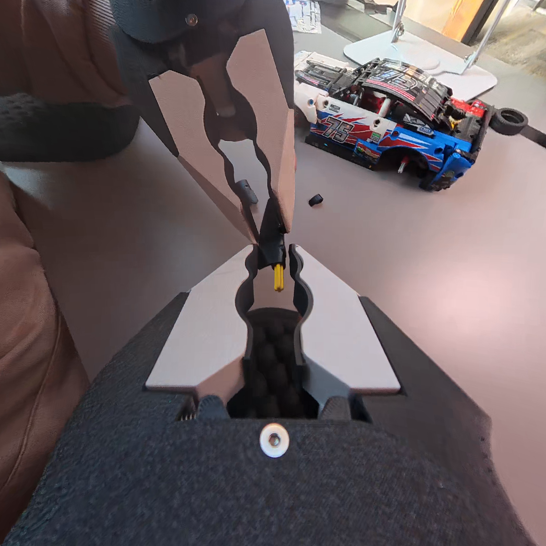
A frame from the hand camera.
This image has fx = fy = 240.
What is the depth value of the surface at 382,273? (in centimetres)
About 24 cm
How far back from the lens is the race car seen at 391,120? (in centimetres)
About 27 cm
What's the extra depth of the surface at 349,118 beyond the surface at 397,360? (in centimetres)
About 21 cm
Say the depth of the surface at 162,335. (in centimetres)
About 8 cm
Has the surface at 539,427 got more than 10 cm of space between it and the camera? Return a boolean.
True
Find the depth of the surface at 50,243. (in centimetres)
About 24 cm
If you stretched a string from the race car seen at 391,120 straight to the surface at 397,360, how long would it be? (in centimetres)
About 30 cm
